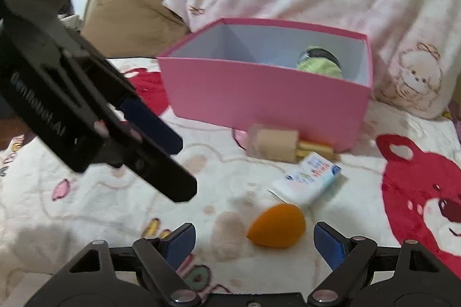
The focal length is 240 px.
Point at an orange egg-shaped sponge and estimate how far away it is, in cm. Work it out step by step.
Position in the image: (277, 229)
Endpoints: (260, 246), (299, 208)
Span in the image = sqrt((299 - 260)^2 + (246 - 208)^2) = 54 px
Physical span ≈ 4.8 cm
Distance from the camera = focal length * physical span / span in the image = 240 * 4.8 / 54 = 21.3 cm
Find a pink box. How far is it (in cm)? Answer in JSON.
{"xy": [257, 94], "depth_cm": 27.9}
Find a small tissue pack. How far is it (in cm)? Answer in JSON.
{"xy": [308, 180], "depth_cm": 25.0}
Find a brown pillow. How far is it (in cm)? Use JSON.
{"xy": [135, 11], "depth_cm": 50.6}
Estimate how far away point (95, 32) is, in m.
0.589
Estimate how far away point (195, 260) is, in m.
0.201
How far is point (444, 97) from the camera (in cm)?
32.6
